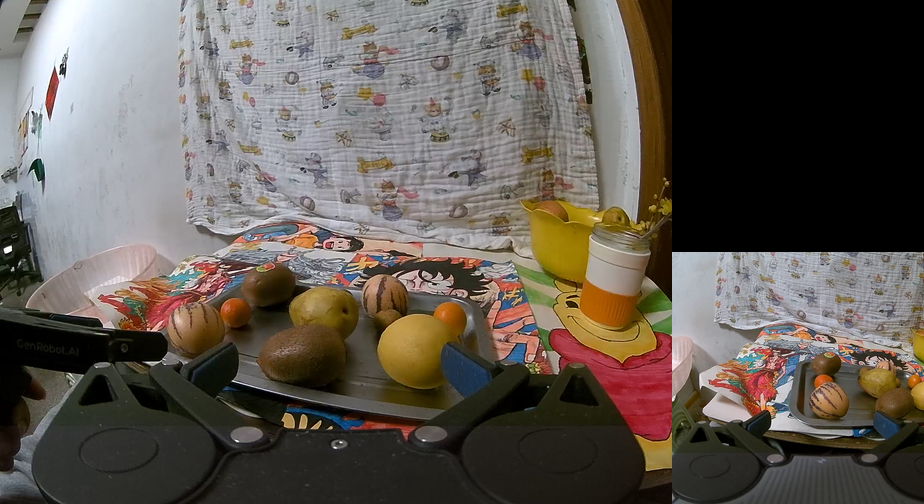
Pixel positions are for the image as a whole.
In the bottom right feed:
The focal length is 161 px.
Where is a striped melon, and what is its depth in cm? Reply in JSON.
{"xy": [829, 400], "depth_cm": 19.6}
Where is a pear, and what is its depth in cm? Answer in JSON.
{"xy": [877, 382], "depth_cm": 26.5}
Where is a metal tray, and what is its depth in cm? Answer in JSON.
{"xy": [799, 396], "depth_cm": 24.7}
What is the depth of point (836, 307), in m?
0.555
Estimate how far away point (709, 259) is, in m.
0.473
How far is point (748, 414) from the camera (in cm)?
20.1
